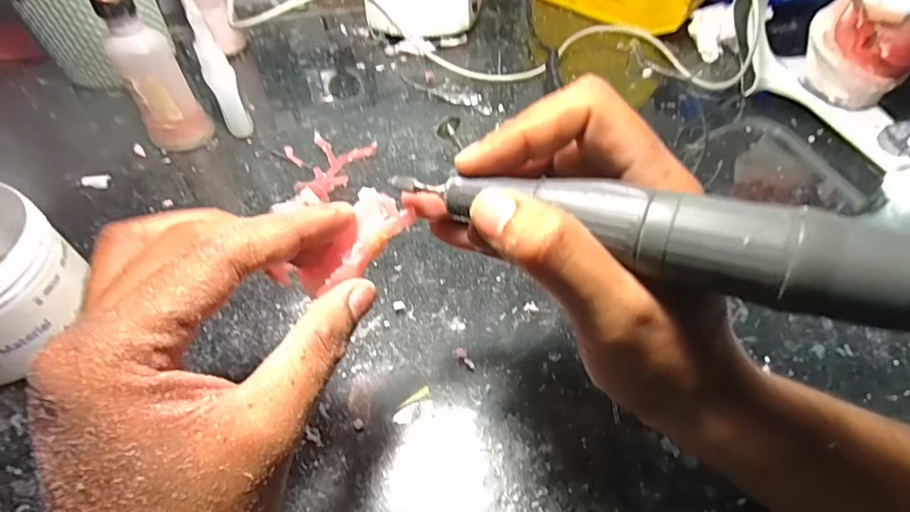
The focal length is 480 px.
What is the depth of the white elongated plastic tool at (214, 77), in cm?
34.0
